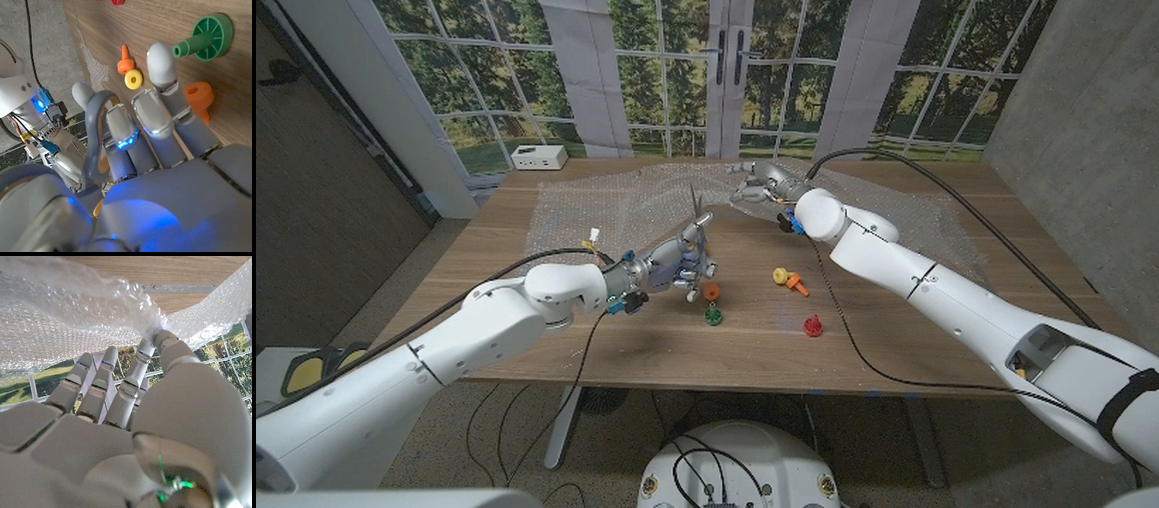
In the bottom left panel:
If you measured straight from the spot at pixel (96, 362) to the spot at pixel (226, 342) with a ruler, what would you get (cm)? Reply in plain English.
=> Roughly 66.4 cm.
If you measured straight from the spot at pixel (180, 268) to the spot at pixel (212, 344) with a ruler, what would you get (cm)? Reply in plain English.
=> Roughly 57.7 cm.
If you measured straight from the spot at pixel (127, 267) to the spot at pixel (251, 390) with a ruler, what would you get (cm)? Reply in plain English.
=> Roughly 80.9 cm.
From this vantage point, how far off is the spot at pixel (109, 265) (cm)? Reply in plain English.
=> I'd estimate 21.2 cm.
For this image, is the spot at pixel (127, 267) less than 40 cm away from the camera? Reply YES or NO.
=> YES
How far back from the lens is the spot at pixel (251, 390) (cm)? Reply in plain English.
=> 72.0 cm or so.
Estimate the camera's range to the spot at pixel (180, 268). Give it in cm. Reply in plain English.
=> Looks like 26.2 cm.
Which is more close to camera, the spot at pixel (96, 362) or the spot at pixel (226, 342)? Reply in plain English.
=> The spot at pixel (96, 362) is closer to the camera.
